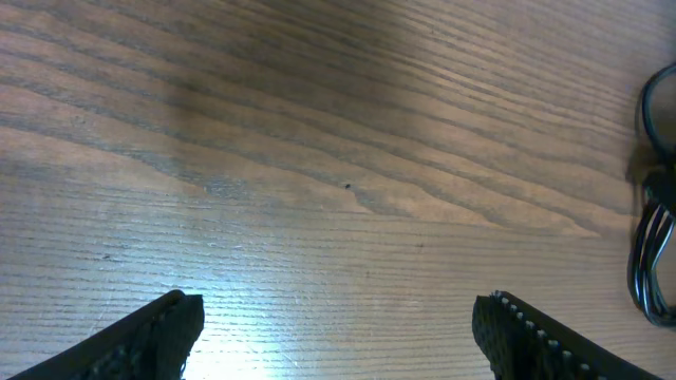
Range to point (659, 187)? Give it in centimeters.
approximately 26.4 cm
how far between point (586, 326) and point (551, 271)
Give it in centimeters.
approximately 6.5 cm
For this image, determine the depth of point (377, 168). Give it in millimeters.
approximately 200 mm
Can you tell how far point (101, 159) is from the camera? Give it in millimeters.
approximately 154 mm
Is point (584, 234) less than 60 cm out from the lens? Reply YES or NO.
YES
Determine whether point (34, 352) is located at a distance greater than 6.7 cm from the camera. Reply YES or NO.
YES
